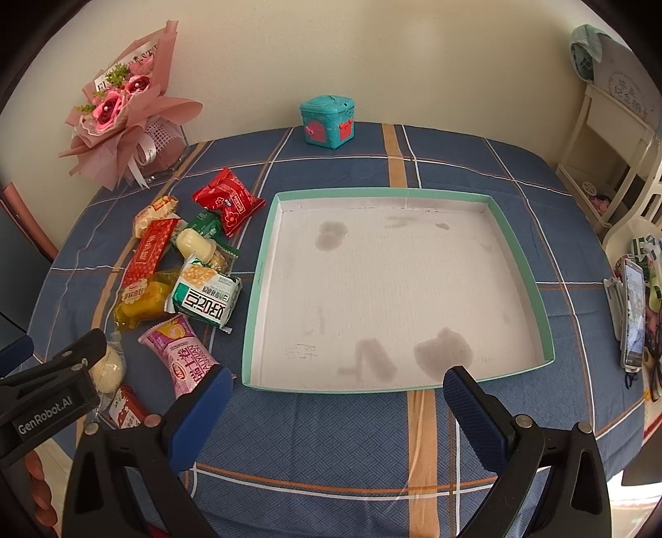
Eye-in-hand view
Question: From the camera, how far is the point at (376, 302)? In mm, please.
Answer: 251 mm, roughly.

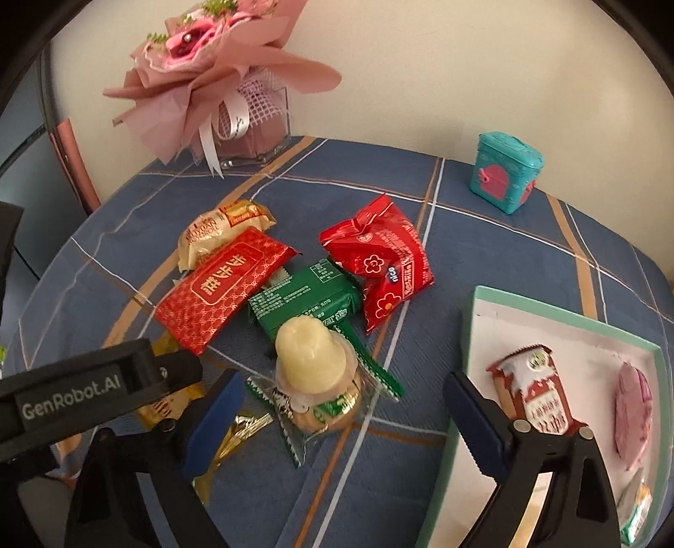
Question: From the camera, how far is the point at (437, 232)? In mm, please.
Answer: 240 mm, roughly.

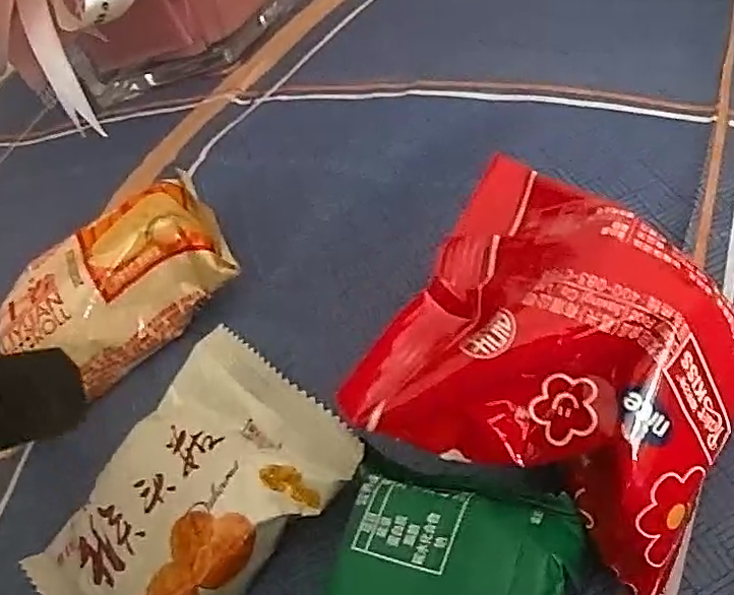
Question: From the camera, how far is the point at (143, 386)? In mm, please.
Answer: 190 mm, roughly.

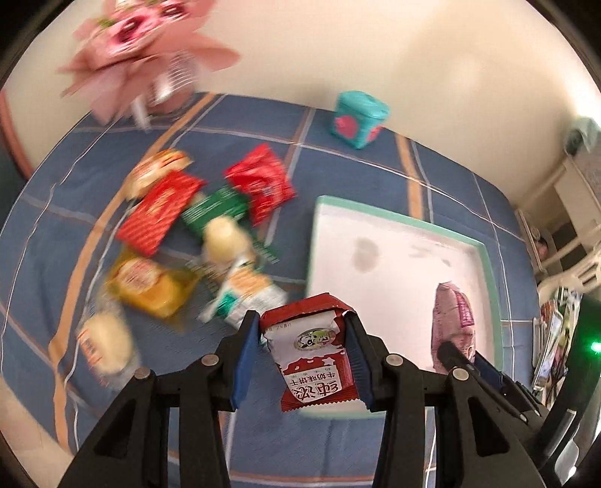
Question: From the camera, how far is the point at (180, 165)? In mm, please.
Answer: 266 mm, roughly.

